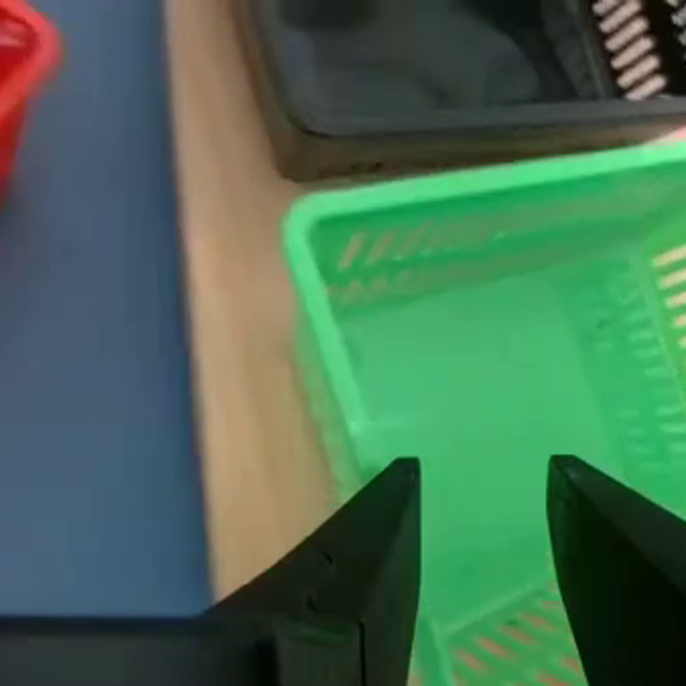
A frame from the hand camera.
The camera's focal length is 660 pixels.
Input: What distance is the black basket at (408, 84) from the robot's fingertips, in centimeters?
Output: 15.2
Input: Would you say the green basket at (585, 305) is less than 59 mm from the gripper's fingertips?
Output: No.
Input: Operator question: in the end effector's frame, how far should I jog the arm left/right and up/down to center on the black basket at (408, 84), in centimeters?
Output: left: 1.4, up: 6.9
